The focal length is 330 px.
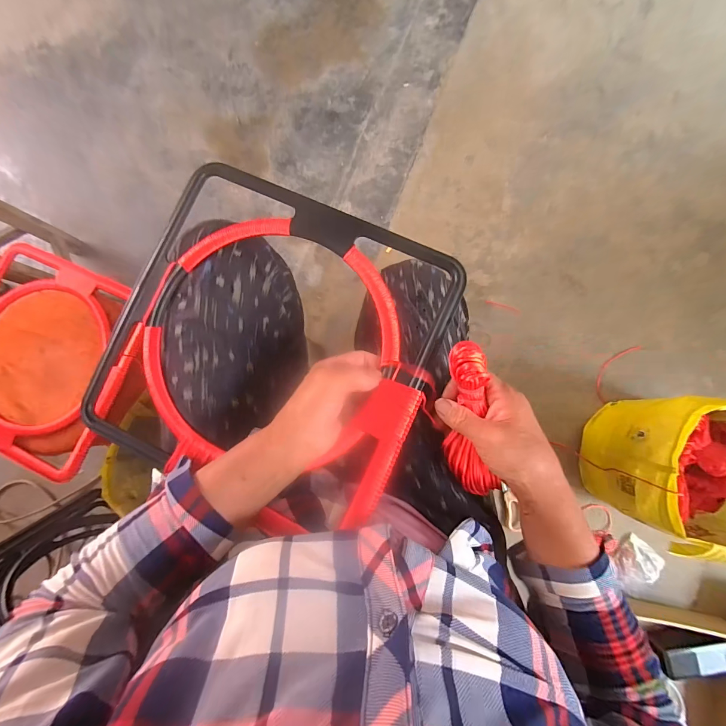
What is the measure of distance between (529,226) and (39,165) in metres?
1.335

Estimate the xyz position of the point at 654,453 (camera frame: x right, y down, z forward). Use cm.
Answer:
(47.3, 14.7, 54.1)

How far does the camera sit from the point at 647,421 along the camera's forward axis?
22.70 inches

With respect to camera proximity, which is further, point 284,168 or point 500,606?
point 284,168

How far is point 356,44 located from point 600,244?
83.5 cm

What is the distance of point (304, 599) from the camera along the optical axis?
226 mm

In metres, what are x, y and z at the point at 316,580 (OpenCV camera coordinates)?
(-0.033, 0.155, 0.238)

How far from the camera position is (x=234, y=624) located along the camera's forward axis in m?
0.210

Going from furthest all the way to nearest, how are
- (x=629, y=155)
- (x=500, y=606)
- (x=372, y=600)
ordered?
1. (x=629, y=155)
2. (x=500, y=606)
3. (x=372, y=600)

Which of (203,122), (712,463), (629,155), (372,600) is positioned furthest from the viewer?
(203,122)

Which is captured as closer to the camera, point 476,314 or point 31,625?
point 31,625

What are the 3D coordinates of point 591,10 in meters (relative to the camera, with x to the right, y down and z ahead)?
(0.563, -0.870, 0.823)

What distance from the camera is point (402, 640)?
0.203 meters

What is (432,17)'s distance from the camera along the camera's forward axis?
2.856ft

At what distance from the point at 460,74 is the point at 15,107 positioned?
4.041ft

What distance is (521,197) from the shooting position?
783mm

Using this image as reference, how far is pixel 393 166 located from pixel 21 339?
33.02 inches

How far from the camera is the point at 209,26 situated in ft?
3.053

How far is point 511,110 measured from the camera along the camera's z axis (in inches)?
31.86

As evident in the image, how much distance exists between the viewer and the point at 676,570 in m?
0.679

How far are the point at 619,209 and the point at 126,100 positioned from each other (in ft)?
4.272

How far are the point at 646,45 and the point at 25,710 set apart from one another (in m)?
1.425

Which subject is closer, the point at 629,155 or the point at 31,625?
the point at 31,625
